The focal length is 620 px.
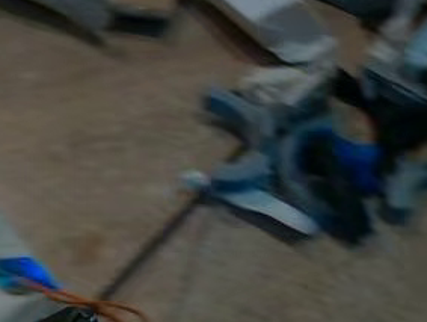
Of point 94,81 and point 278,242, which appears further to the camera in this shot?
point 94,81

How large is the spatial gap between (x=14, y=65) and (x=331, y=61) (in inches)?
6.70

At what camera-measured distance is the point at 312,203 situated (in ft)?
0.874

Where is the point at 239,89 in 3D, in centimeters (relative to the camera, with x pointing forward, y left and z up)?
(33.7, -1.4, 3.7)

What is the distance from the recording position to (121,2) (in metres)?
0.373

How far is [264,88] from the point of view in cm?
31.2

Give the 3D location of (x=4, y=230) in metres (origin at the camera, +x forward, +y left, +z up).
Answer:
(0.238, 0.079, -0.027)

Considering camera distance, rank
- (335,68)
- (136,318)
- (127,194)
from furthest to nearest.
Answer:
1. (335,68)
2. (127,194)
3. (136,318)

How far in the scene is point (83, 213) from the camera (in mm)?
264

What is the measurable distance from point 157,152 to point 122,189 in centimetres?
2.9

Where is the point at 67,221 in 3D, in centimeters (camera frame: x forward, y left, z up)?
(26.1, 6.1, -2.6)

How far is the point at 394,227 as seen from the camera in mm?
262

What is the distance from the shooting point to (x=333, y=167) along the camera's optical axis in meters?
0.266

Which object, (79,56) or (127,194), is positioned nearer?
(127,194)

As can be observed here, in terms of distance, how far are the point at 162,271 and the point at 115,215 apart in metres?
0.037

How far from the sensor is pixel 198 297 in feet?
0.763

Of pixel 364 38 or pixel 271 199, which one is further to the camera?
pixel 364 38

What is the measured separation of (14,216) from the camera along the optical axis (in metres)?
0.261

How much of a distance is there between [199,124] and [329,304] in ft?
0.393

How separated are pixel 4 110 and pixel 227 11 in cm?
14.0

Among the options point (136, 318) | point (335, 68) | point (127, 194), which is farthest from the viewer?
point (335, 68)

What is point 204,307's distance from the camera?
0.751 feet

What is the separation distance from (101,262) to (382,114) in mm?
155
